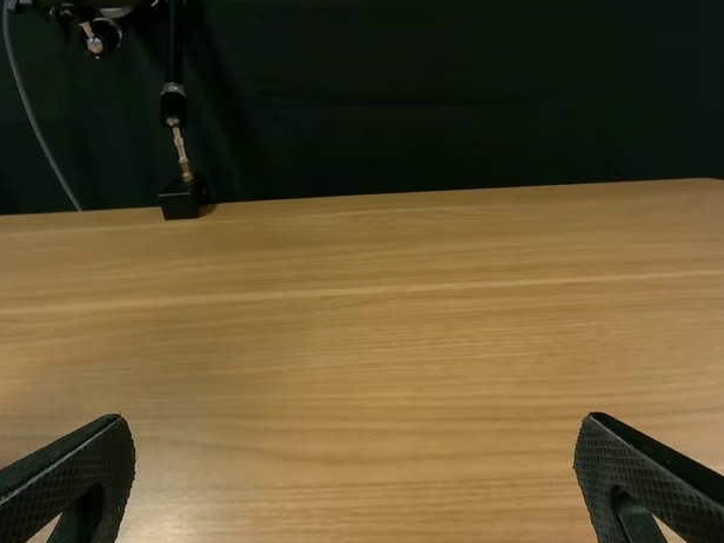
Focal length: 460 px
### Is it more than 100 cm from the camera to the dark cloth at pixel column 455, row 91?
no

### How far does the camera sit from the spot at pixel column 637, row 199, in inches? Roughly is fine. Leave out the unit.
22

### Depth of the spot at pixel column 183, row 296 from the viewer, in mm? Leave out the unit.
424

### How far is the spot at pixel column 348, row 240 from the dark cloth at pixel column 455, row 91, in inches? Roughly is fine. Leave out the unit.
12

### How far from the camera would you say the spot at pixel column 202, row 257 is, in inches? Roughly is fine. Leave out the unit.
19

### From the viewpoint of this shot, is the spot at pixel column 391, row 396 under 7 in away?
no

